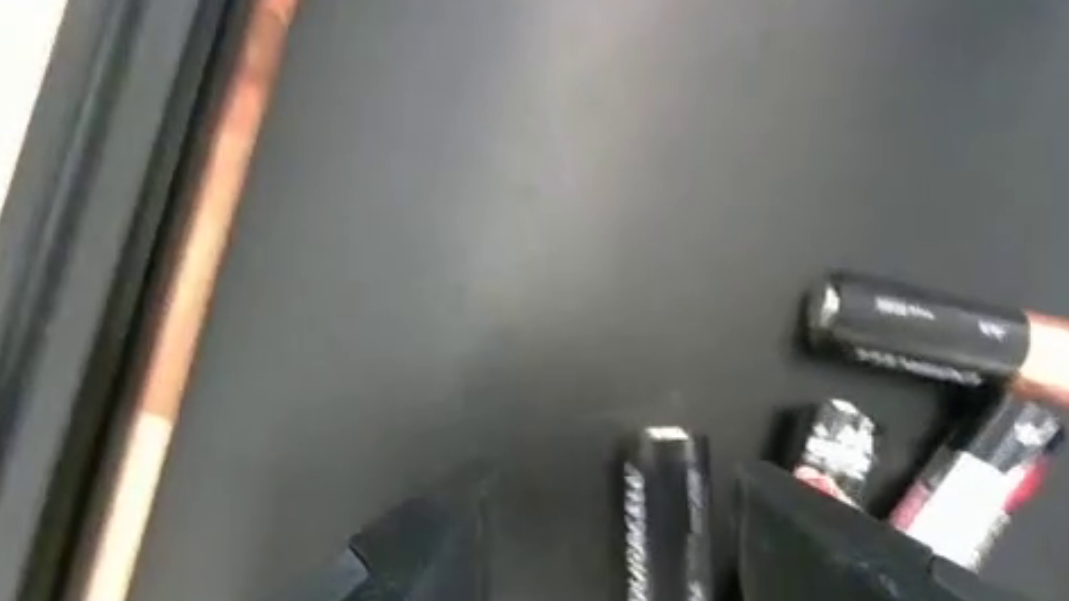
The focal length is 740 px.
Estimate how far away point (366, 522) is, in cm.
12.6
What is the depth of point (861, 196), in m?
0.135
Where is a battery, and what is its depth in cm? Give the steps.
Position in the image: (666, 470)
Endpoints: (627, 591), (711, 588)
Size in pixels = sqrt((711 - 627)**2 + (591 - 588)**2) = 84 px
Actual size ~ 1.3 cm
Distance from the camera = focal length * actual size / size in pixels = 740 * 1.3 / 84 = 11.5 cm
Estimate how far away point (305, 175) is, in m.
0.130
